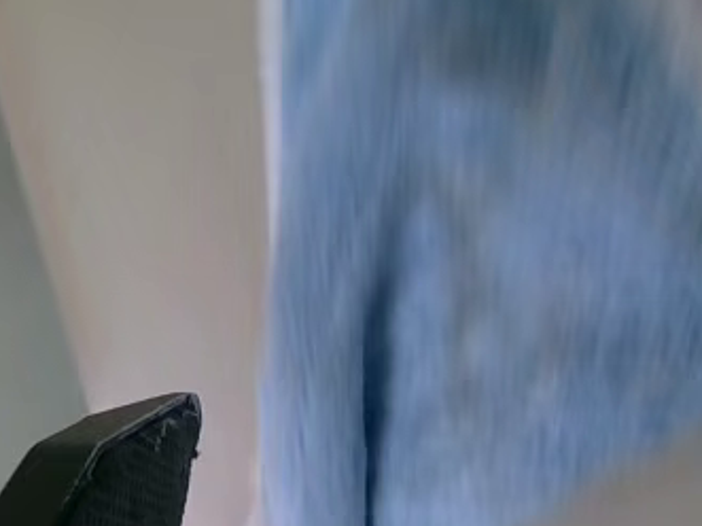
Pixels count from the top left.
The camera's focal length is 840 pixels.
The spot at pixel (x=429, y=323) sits 13.6 cm from the camera.
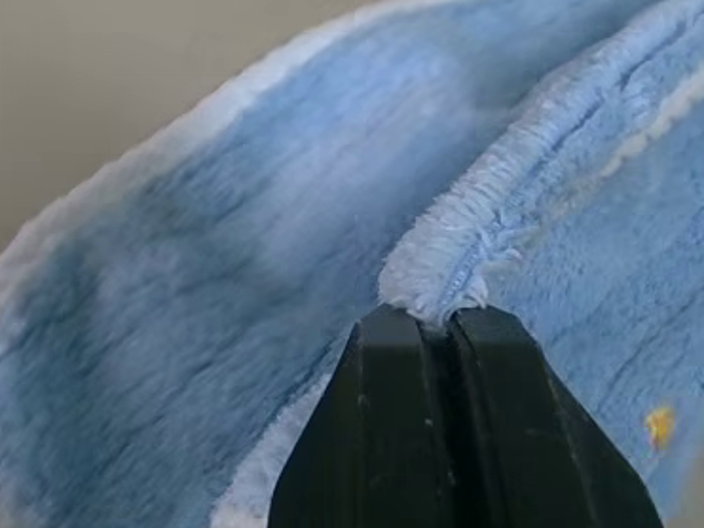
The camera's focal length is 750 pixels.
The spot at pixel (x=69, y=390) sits 10.5 cm from the camera.
